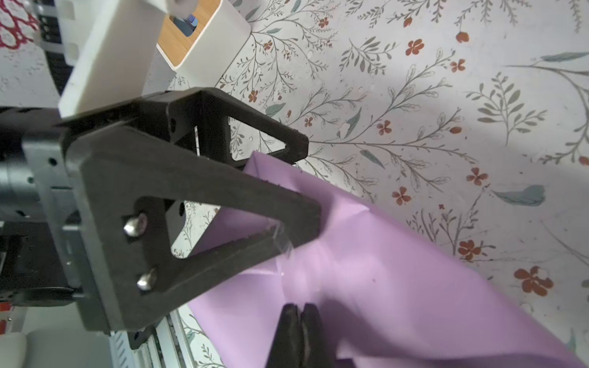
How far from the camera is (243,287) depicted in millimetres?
114

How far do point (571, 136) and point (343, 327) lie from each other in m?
0.197

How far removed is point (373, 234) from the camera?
9.0 cm

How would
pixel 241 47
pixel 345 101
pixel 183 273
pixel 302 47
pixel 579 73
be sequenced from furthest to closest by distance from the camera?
pixel 241 47, pixel 302 47, pixel 345 101, pixel 579 73, pixel 183 273

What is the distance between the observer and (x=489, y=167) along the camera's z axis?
0.188m

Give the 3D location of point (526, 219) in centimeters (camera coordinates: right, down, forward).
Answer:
(15.2, 2.2, 17.0)

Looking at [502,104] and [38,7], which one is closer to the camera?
[38,7]

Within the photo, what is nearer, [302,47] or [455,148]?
[455,148]

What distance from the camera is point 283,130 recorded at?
0.590 ft

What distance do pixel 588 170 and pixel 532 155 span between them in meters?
0.028

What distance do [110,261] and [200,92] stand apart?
119 mm

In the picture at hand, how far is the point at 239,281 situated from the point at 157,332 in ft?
0.991

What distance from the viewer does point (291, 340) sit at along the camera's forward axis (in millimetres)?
77

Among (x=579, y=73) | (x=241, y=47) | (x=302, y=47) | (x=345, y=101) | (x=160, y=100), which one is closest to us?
(x=160, y=100)

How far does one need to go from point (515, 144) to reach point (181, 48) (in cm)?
41.5

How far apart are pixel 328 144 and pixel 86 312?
0.726 ft

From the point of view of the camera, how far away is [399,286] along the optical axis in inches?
3.14

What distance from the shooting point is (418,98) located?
0.229m

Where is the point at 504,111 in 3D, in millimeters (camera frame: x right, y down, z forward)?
(157, -51, 190)

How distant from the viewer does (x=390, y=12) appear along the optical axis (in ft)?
0.878

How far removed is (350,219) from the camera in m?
0.099

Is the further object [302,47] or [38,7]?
[302,47]

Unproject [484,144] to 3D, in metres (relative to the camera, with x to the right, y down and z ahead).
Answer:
(0.143, -0.028, 0.193)
